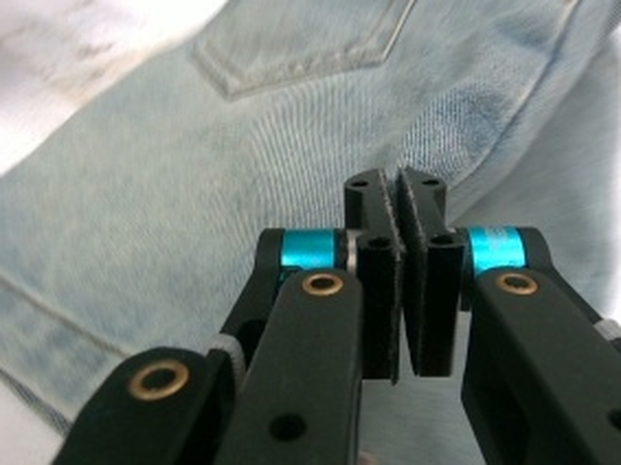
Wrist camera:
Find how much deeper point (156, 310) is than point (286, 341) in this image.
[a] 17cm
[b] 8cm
b

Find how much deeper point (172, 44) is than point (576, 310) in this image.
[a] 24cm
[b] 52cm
a

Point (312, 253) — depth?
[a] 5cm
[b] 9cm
b

